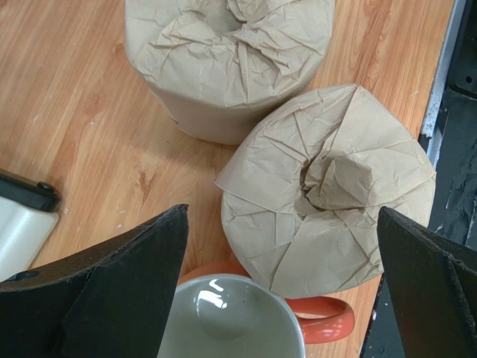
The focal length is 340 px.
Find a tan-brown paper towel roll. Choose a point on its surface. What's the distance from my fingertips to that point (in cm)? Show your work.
Where the fingertips would meet: at (282, 217), depth ≈ 14.9 cm
Tan-brown paper towel roll: at (227, 42), depth ≈ 16.0 cm
Ahead = object depth − fingertip depth = 16.0 − 14.9 = 1.1 cm
Right of the fingertips ≈ -2.6 cm
Down from the fingertips ≈ -8.2 cm
Total distance = √(ahead² + right² + down²) = √(1.1² + (-2.6)² + (-8.2)²) = 8.7 cm
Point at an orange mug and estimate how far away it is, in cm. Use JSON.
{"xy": [326, 328], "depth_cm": 17.7}
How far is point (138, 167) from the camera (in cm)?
26.0
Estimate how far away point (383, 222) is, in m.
0.14
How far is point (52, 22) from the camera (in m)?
0.26
